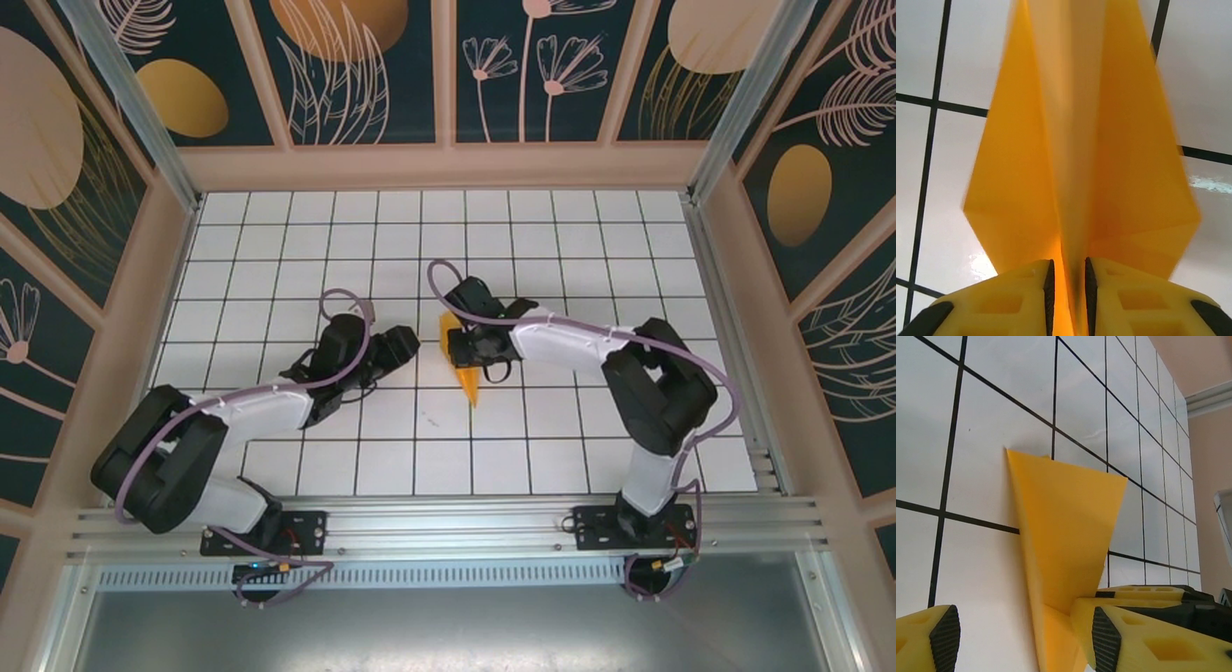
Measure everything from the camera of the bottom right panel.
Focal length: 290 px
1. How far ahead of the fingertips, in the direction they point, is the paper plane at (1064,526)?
Approximately 0.098 m.
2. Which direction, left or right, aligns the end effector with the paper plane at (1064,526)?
Right.
